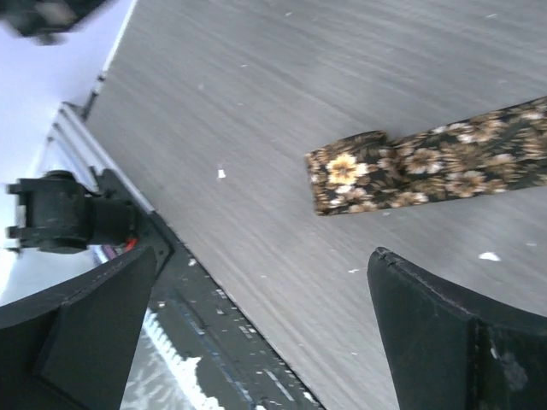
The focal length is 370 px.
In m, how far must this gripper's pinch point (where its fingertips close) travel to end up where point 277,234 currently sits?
0.228

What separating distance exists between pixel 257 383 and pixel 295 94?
0.296 metres

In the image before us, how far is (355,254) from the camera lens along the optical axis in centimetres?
32.8

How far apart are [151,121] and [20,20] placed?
35.3 centimetres

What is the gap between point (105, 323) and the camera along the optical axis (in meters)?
0.104

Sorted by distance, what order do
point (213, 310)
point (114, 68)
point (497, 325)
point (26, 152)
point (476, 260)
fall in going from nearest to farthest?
point (497, 325) < point (476, 260) < point (213, 310) < point (114, 68) < point (26, 152)

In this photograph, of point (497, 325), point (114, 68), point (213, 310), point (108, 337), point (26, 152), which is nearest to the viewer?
point (497, 325)

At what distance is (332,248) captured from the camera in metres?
0.341

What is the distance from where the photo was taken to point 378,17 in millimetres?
336

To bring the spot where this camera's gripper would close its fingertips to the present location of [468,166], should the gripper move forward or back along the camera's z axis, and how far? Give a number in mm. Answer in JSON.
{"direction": "forward", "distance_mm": 124}

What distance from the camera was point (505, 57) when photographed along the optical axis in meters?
0.276

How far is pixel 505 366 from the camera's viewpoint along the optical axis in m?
0.065

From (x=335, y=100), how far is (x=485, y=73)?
0.408 feet

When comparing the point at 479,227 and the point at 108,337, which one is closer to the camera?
the point at 108,337

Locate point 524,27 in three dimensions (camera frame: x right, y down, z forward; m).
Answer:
(0.182, -0.128, 0.271)

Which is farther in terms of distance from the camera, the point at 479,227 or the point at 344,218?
the point at 344,218

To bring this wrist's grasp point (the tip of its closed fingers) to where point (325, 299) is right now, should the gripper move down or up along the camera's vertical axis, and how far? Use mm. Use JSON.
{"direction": "down", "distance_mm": 67}

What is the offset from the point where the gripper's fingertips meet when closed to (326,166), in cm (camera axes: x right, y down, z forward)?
(4.9, -5.0, 14.7)

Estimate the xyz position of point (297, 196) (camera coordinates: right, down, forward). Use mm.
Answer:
(24, -8, 367)

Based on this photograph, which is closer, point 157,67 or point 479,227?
point 479,227

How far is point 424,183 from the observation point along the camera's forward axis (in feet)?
0.964

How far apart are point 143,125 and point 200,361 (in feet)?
1.068

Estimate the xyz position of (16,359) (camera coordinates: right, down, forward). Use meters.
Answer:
(-0.048, 0.029, 0.066)

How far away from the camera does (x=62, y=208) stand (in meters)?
0.401

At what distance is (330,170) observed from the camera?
29.5 centimetres

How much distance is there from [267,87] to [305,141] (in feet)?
0.267

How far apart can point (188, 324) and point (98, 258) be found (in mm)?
205
